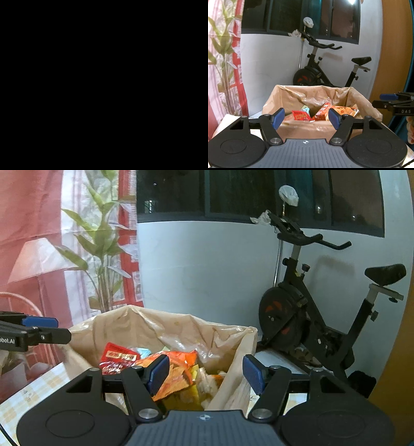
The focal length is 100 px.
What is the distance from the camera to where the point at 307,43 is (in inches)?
65.46

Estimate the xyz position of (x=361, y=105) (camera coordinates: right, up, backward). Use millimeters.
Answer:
(168, -69, -308)

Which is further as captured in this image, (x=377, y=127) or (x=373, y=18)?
(x=373, y=18)

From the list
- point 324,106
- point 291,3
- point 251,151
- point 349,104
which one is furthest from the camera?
point 291,3

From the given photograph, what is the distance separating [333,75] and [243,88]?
1229 mm

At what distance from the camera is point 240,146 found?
4.4cm

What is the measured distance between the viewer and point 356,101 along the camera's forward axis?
0.334 metres

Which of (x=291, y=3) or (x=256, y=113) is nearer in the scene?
(x=256, y=113)

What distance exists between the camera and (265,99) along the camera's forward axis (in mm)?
1266

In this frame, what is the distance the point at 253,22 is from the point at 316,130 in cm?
135.8

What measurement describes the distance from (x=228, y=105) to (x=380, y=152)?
2.366ft

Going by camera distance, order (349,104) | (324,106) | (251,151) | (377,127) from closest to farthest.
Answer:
(251,151) → (377,127) → (324,106) → (349,104)

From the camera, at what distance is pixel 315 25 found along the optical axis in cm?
164.1

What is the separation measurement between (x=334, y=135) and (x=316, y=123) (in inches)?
5.01

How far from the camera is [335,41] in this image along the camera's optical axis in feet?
4.596

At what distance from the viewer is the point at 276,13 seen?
3.976 feet

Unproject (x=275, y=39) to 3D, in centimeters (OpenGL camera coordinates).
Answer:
(-44.9, 57.7, -119.0)

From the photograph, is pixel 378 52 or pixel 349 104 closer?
pixel 349 104

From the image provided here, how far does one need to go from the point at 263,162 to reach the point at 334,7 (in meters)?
1.896

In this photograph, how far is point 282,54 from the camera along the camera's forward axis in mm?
1362

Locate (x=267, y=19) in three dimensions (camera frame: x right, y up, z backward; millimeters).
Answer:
(-562, 859, -1083)

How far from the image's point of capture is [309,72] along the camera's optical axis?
1.408 metres

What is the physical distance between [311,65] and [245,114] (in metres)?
1.006
